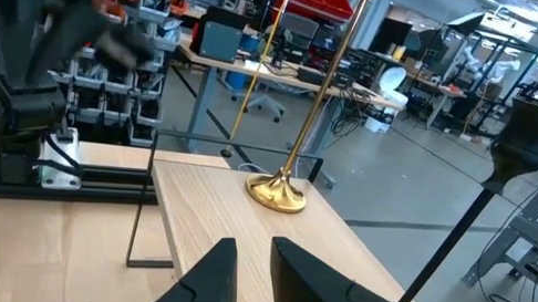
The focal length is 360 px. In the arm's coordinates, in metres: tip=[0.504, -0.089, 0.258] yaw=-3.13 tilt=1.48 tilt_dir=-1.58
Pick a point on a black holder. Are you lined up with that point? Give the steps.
Black holder: pixel (515, 155)
Spot straight below the gripper: below the image
Gap right in the image: about 0.126 m
Gap up in the image: about 0.069 m
Image right, in the arm's axes = (cos(yaw), sin(yaw)) = (cos(-3.13), sin(-3.13)) = (-1.000, -0.012)
Image up, in the arm's axes = (-sin(yaw), cos(yaw)) = (0.012, -1.000)
Move = gap right * image right + gap up * image up = 0.126 * (-1.000, -0.012) + 0.069 * (0.012, -1.000) = (-0.125, -0.071) m
New position = tip + move = (0.504, -0.089) + (-0.125, -0.071) = (0.379, -0.160) m
Distance to move = sqrt((-0.125)^2 + (-0.071)^2) = 0.144 m
Lined up (within 0.02 m)? 0.144 >= 0.02, so no
